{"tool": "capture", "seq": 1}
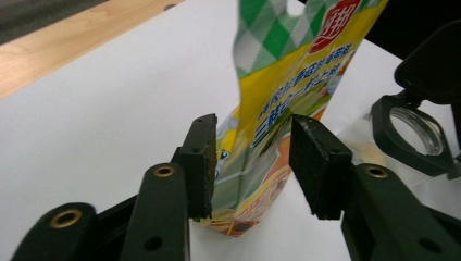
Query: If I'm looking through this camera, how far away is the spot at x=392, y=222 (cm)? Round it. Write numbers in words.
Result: Five centimetres.
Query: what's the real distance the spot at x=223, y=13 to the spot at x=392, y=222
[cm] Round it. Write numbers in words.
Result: Forty-one centimetres.
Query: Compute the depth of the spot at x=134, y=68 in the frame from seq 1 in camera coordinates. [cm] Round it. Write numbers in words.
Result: Twenty-seven centimetres.
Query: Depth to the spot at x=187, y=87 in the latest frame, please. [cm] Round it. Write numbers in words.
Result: Twenty-eight centimetres.
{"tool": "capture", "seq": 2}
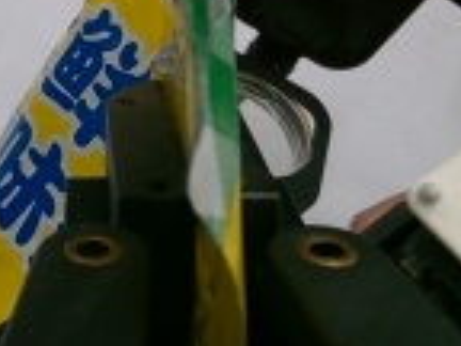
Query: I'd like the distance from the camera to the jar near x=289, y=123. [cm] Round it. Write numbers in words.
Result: Thirty-three centimetres.
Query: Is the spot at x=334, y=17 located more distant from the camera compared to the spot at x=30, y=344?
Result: Yes.
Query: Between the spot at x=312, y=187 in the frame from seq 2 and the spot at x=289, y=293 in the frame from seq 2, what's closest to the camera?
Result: The spot at x=289, y=293 in the frame from seq 2.
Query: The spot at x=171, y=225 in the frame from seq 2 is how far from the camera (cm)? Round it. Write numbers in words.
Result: Eight centimetres.
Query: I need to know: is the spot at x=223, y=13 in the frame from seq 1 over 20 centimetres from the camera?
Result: Yes.
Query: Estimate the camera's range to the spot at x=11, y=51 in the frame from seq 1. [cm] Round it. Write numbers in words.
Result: Twenty-six centimetres.
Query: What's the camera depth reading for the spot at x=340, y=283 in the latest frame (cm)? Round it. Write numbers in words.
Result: Seven centimetres.
